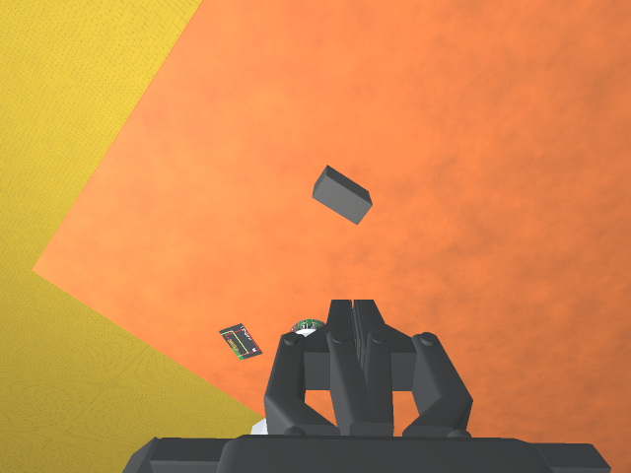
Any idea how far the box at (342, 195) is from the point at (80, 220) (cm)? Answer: 44.5 centimetres or so.
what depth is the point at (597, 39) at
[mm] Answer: Roughly 369 millimetres.
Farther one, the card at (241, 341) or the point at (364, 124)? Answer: My answer is the card at (241, 341).
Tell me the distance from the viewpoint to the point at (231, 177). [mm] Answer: It's roughly 469 millimetres from the lens.
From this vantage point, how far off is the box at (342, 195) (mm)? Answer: I'd estimate 407 millimetres.
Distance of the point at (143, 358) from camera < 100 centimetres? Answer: no
